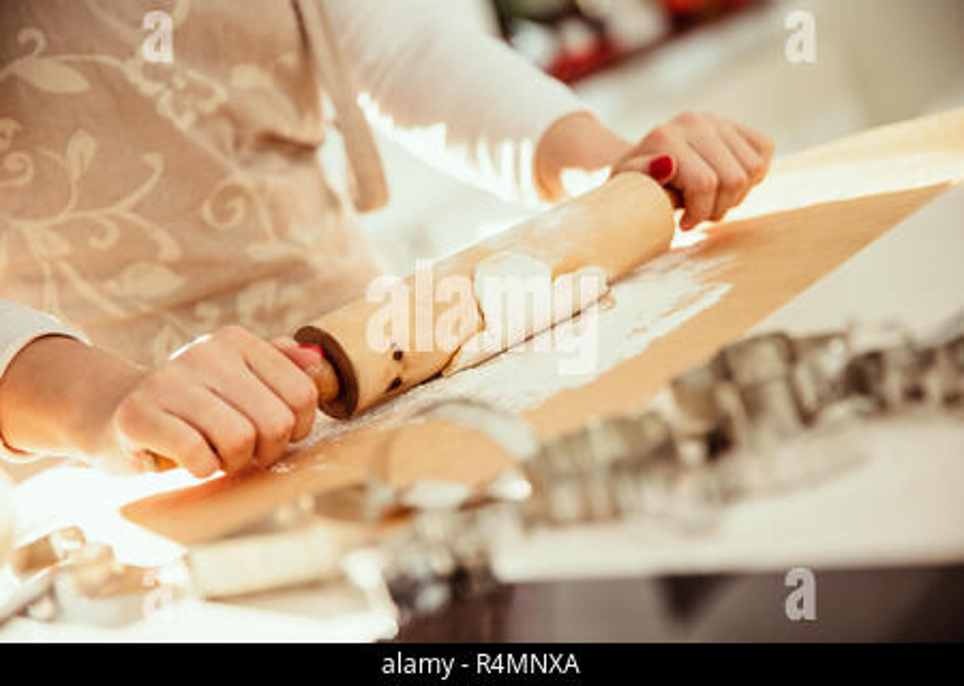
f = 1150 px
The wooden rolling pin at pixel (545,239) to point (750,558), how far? about 31 centimetres
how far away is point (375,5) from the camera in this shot about 88 centimetres
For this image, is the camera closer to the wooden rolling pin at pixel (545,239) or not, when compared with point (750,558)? no
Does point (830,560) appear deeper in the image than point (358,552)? no
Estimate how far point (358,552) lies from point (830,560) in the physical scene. about 18 centimetres
